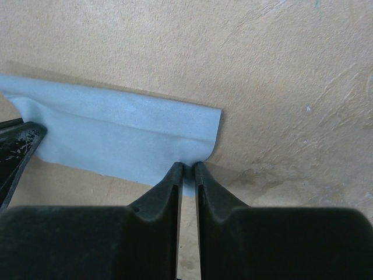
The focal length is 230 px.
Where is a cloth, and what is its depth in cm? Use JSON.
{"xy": [116, 140], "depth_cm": 15.3}
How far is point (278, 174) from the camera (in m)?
0.14
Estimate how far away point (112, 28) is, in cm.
12.4
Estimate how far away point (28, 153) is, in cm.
14.9
